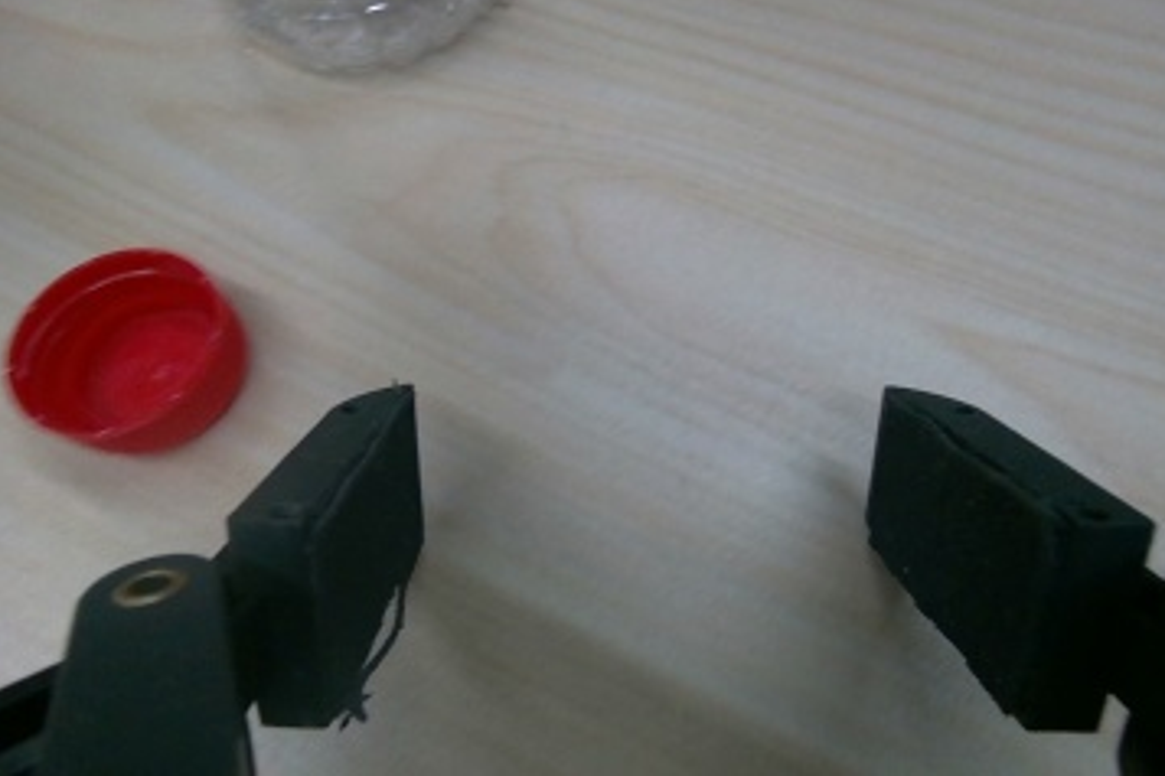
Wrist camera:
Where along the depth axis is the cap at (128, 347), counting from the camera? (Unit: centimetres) 11.8
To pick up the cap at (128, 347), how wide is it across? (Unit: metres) 0.032
